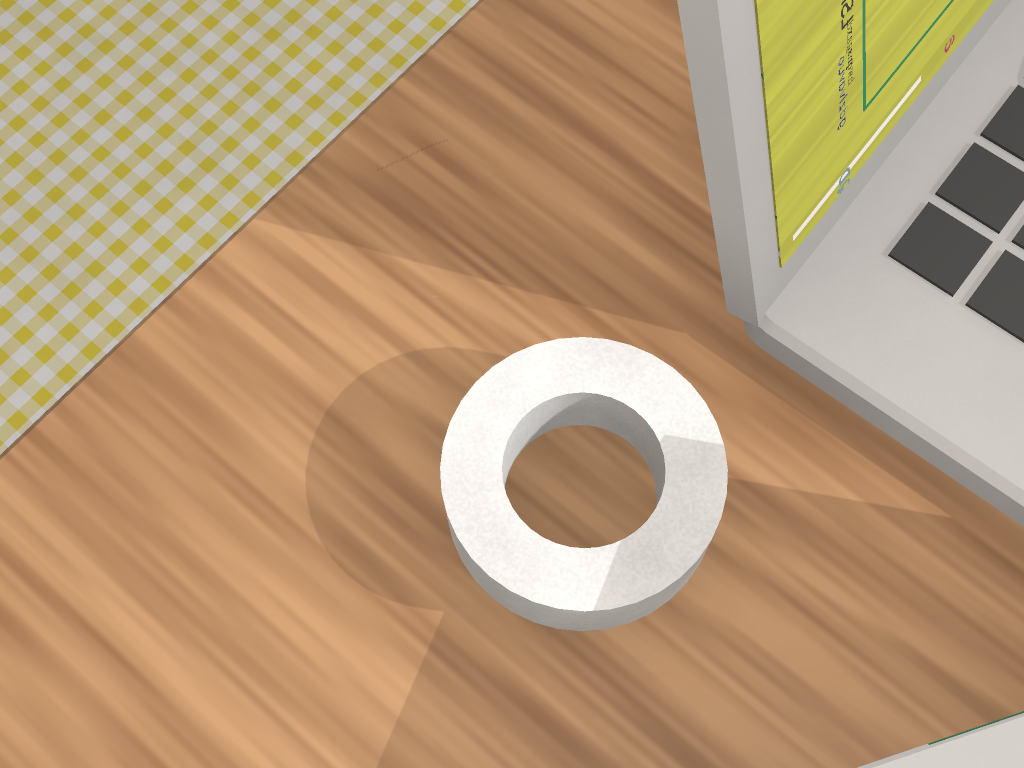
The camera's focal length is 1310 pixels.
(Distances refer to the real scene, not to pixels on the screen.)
pixel (652, 459) ↔ pixel (281, 376) distance = 8cm.
depth to pixel (281, 376) = 29cm.
pixel (833, 69) z-depth = 24cm.
pixel (903, 285) camera depth = 28cm.
pixel (652, 459) depth = 27cm.
pixel (989, 346) camera distance = 27cm.
pixel (493, 592) distance to camera = 26cm.
depth reading for pixel (471, 268) = 29cm.
